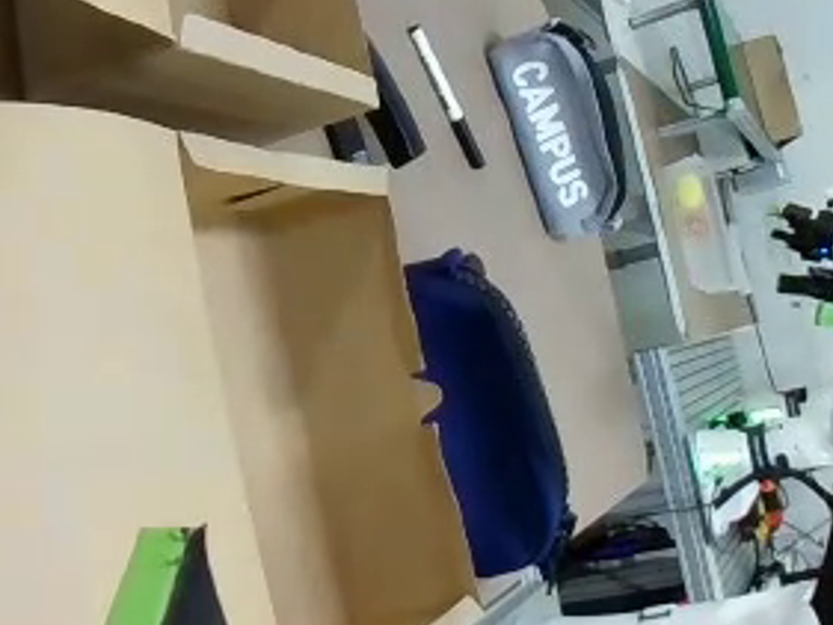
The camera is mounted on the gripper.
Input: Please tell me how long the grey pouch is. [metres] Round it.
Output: 0.22
